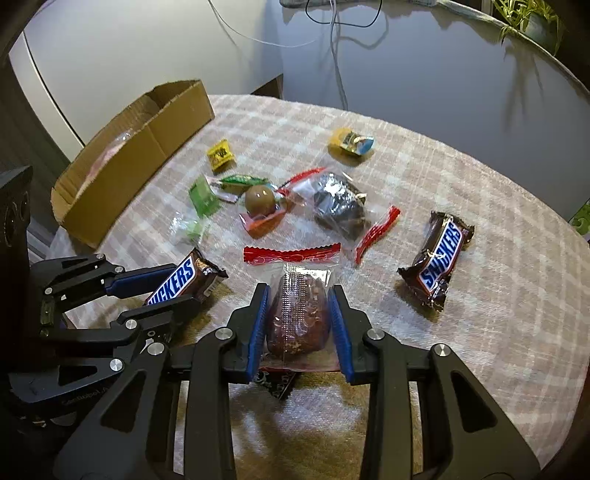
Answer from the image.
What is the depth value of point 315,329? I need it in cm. It's 10 cm away.
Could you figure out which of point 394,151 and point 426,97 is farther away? That's point 426,97.
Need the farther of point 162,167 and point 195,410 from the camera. Point 162,167 is further.
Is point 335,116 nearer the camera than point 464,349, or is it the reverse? Point 464,349 is nearer.
